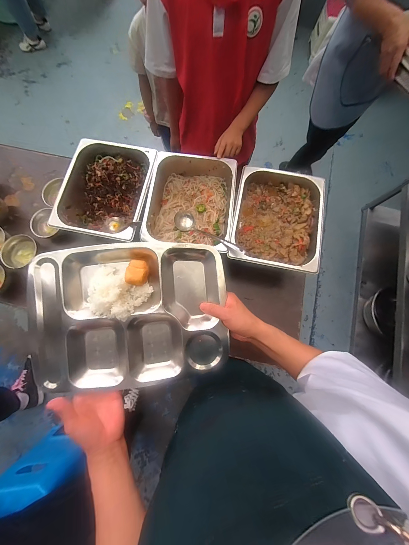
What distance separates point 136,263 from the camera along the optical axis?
1.264 ft

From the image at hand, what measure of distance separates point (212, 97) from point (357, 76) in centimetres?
65.0

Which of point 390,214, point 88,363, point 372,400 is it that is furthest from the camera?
point 390,214

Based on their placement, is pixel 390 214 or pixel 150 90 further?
pixel 390 214

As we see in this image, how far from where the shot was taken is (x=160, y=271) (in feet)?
1.29

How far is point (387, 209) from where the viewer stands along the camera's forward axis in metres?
1.40

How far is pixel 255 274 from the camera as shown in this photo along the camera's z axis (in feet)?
2.45

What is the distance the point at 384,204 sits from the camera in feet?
4.63

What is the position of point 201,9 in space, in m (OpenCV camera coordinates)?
(-0.007, -0.627, 0.496)

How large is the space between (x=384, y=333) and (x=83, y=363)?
1.44 meters

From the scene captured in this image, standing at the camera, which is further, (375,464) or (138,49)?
(138,49)

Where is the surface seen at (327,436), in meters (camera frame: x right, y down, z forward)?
(0.120, 0.161, 0.204)

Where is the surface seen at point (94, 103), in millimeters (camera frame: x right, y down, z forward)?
(-956, -1466, 1807)

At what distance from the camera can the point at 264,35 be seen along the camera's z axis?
1.790 ft

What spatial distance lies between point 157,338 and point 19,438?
65.16 inches

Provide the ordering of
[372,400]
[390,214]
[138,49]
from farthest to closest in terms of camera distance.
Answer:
1. [390,214]
2. [138,49]
3. [372,400]

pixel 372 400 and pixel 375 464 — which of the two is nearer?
pixel 375 464

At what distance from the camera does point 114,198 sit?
0.75 meters

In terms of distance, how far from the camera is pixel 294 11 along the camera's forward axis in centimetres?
51.6

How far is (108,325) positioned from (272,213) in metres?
0.59

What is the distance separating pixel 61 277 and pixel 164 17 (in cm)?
71.9

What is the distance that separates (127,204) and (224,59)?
0.51 m

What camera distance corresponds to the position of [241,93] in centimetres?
63.8
